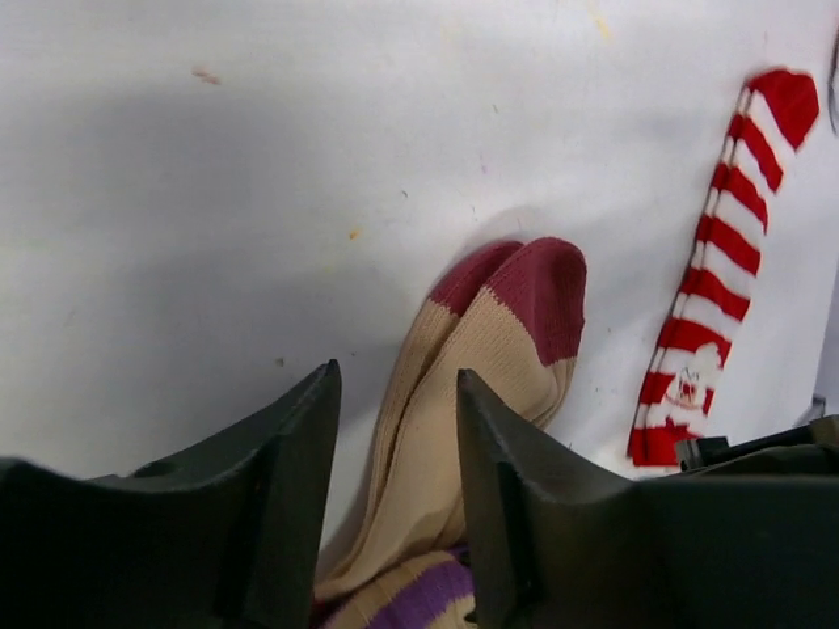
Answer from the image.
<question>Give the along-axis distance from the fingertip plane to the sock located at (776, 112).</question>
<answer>213 mm</answer>
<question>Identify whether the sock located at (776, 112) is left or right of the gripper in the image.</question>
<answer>Right</answer>
